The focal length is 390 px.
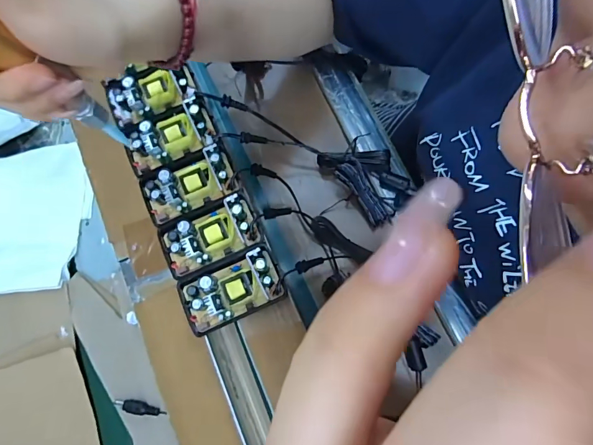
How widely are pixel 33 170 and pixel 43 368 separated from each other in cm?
19.4

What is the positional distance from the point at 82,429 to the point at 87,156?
243mm

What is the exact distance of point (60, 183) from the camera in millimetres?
394

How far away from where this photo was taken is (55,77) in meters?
0.195

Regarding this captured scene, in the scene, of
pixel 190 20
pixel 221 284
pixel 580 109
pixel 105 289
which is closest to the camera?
pixel 580 109

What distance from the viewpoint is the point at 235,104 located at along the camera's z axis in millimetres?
347

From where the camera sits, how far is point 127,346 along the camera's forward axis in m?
0.356

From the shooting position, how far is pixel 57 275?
0.365m

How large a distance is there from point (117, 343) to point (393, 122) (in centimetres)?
47.3

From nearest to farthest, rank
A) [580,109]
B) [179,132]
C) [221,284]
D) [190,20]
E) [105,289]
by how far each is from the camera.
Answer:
[580,109] < [190,20] < [221,284] < [179,132] < [105,289]

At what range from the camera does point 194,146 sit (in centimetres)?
34.5

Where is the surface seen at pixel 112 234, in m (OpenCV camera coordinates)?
(-0.160, 0.011, 0.336)

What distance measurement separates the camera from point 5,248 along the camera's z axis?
372 millimetres

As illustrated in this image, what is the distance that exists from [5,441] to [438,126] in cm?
45.5

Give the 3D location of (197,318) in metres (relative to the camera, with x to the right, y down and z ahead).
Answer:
(-0.079, 0.077, 0.310)

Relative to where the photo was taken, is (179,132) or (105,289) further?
(105,289)

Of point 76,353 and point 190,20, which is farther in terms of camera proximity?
point 76,353

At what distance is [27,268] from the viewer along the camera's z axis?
36.6 cm

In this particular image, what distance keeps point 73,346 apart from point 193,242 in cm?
16.9

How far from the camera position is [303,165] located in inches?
16.20

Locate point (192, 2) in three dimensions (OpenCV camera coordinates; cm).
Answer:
(-6.1, -12.8, 22.4)

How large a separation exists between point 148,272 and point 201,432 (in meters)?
0.134

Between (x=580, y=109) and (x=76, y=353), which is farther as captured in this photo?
(x=76, y=353)
